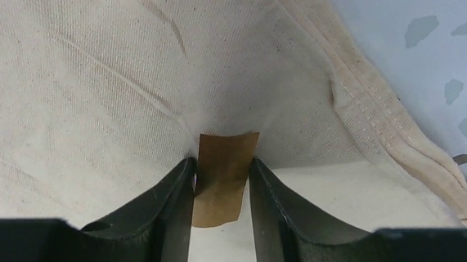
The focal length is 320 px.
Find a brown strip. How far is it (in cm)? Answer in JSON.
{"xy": [226, 157], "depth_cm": 13.4}
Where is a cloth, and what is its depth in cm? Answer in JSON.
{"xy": [113, 45], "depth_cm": 11.1}
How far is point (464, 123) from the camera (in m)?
0.132
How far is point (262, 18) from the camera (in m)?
0.104
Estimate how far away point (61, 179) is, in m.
0.154
